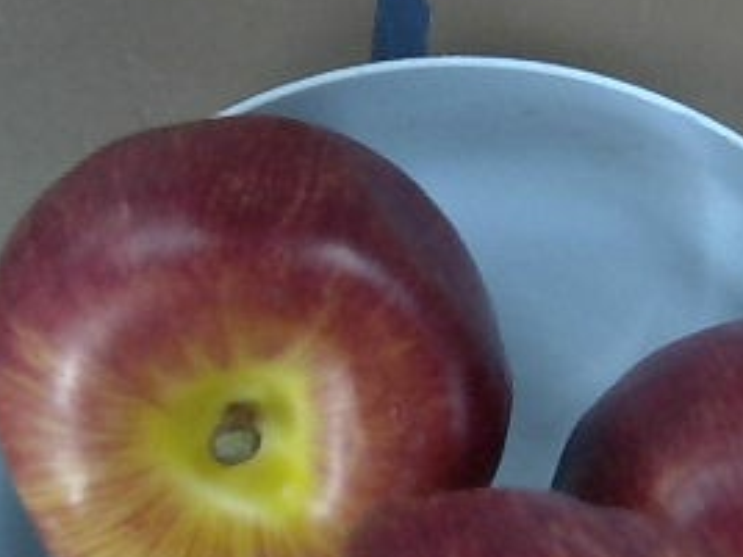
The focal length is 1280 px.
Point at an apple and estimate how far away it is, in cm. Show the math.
Pixel: (242, 347)
Opposite edges: (41, 538), (423, 192)
Apparent size = √((423 - 41)² + (538 - 192)²) = 515 px
Actual size ≈ 7.1 cm
Depth = focal length × actual size / apparent size = 1280 × 7.1 / 515 = 17.6 cm
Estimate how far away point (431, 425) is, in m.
0.17
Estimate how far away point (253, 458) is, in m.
0.17
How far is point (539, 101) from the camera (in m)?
0.22
